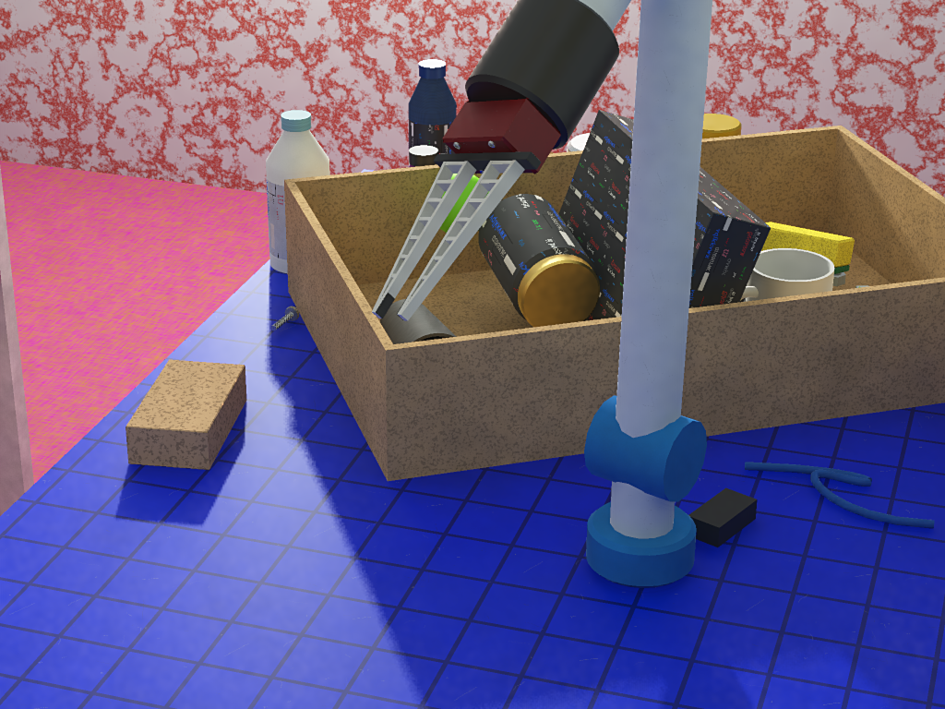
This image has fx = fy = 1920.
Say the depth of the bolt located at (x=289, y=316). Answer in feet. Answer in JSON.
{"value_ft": 6.1}
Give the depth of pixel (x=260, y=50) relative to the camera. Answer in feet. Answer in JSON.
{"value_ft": 14.8}
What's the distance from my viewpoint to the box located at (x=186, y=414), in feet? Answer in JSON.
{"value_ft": 5.3}
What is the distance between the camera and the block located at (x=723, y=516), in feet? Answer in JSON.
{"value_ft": 4.9}
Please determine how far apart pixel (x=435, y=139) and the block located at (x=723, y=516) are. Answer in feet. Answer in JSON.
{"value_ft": 2.5}
